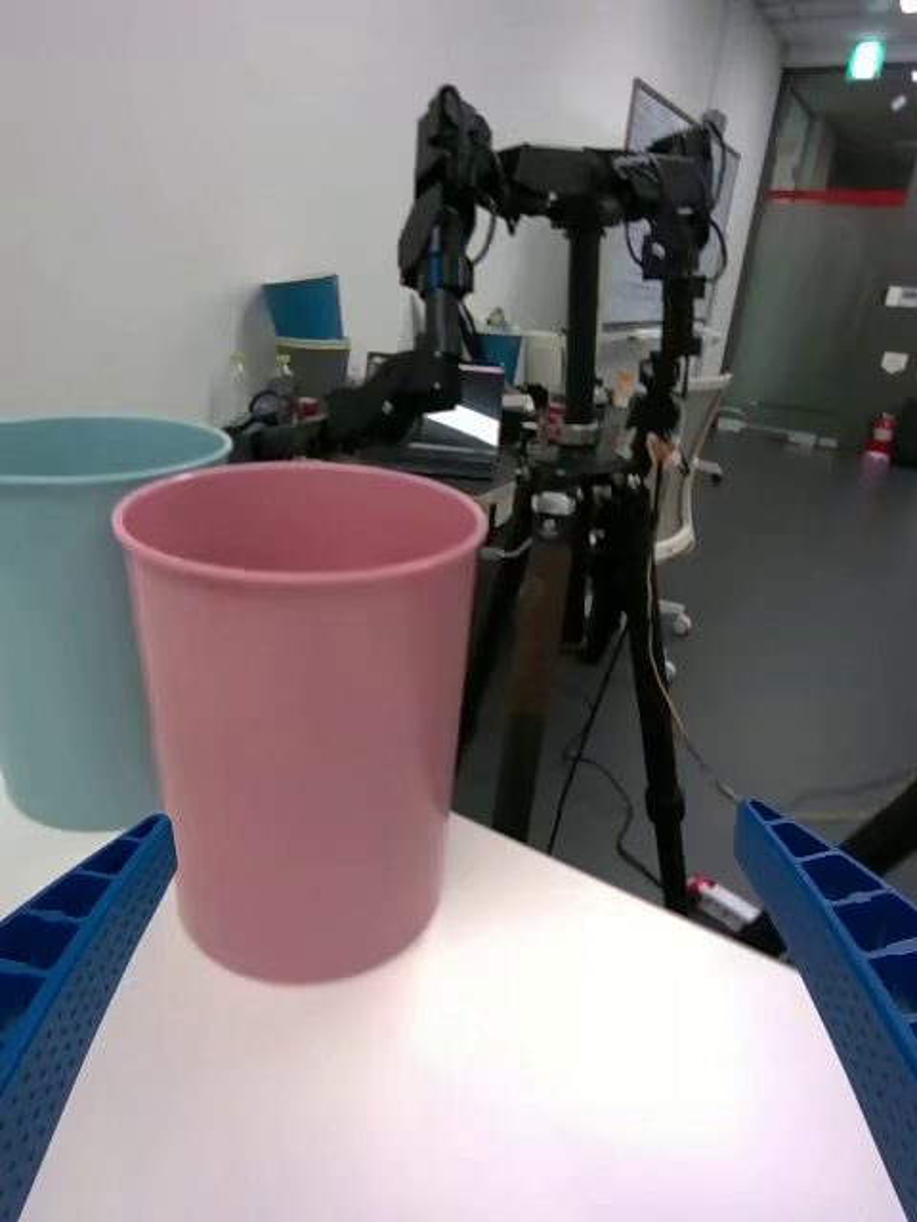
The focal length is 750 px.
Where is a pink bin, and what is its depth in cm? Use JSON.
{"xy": [304, 676], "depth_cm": 28.9}
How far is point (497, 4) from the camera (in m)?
2.433
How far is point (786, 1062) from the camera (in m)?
0.347
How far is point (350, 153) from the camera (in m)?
2.058
